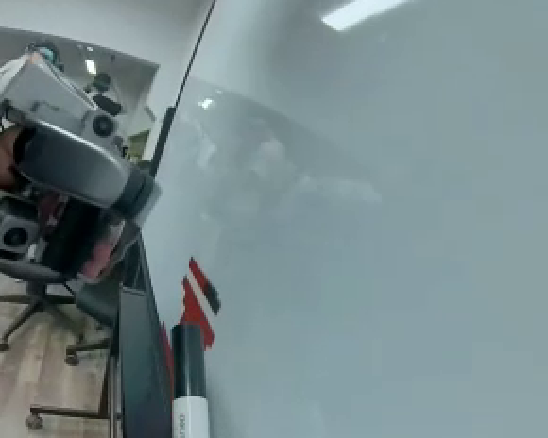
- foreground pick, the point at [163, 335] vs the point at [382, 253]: the point at [382, 253]
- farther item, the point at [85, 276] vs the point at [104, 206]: the point at [85, 276]
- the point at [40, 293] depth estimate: 1.094 metres
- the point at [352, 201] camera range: 0.133 metres
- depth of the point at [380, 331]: 0.098 metres
